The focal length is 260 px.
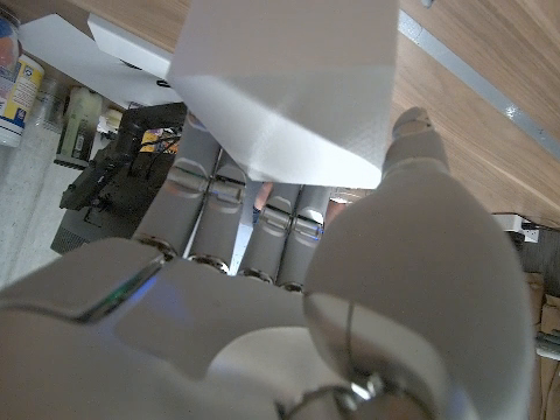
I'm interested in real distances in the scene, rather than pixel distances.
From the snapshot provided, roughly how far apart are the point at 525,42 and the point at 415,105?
13.7cm

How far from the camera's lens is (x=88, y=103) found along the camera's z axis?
32.59 inches

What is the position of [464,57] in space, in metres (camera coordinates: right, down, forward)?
(0.203, -0.154, 0.271)

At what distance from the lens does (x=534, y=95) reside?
28.9 centimetres

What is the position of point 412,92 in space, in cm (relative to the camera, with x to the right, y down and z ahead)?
(18.4, -15.0, 34.7)

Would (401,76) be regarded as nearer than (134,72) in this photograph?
Yes

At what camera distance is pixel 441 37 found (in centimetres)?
25.9

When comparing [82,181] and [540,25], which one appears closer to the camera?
[540,25]

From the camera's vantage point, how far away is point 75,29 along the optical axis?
537mm

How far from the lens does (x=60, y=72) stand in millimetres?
750

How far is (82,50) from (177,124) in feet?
0.90

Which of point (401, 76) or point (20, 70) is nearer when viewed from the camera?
point (401, 76)

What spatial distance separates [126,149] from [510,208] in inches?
38.04

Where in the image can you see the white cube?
(284,86)

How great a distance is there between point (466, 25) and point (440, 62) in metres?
0.05

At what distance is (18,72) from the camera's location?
0.70 metres

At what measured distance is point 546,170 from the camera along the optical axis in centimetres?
42.8

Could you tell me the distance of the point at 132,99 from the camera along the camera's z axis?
0.79 metres
